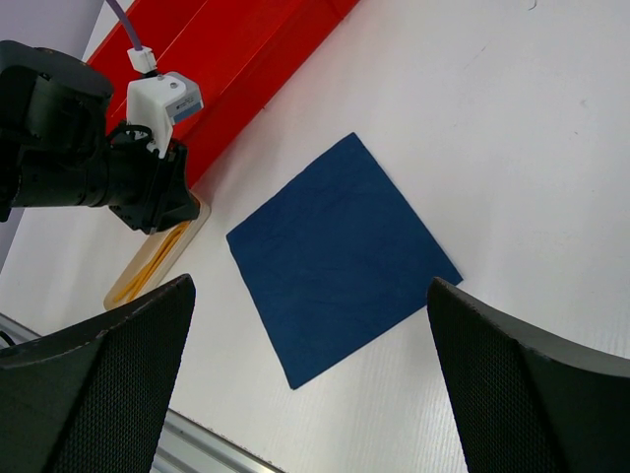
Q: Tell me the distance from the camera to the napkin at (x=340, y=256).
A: 39.4 cm.
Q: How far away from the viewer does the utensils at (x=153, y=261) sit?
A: 51.0 cm.
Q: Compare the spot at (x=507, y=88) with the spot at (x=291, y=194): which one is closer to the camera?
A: The spot at (x=507, y=88).
